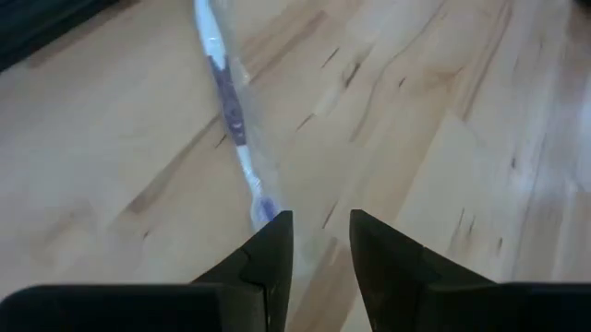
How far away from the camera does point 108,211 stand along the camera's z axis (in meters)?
0.151

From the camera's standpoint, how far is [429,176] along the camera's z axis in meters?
0.219

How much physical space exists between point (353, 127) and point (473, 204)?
0.108 m

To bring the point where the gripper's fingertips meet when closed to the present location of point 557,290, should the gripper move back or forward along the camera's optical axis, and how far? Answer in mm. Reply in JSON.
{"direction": "back", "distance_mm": 74}

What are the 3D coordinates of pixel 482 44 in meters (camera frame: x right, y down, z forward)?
(0.182, -0.122, 0.292)

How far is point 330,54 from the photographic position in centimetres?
22.8

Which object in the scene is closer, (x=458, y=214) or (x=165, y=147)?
(x=165, y=147)

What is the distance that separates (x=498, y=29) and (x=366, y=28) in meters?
0.164

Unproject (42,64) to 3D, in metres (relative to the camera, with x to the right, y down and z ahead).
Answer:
(-0.141, -0.058, 0.164)

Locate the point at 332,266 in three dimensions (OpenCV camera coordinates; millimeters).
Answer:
(21, 58, 176)

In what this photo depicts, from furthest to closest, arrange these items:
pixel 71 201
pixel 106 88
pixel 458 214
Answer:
pixel 458 214, pixel 106 88, pixel 71 201

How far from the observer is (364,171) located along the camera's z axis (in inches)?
8.03

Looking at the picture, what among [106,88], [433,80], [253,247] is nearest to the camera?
[253,247]

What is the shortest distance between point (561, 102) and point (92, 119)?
406 millimetres

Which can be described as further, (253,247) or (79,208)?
(79,208)

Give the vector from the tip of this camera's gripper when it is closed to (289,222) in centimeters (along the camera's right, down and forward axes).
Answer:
(-1.3, -0.2, -1.5)

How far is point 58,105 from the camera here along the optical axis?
16.0cm

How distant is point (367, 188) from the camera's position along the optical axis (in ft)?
0.656

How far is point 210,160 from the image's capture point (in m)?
0.175

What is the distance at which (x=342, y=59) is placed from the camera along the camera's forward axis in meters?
0.231

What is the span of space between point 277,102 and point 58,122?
0.404ft

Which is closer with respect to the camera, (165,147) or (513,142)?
(165,147)

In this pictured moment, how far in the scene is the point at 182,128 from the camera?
0.176 meters

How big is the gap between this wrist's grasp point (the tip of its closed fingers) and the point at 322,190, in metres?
0.081

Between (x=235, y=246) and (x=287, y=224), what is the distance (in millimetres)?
83

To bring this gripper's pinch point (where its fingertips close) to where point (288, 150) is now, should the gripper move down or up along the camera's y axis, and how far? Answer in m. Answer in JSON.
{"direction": "up", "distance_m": 0.031}

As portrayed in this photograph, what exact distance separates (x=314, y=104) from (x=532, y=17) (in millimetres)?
312
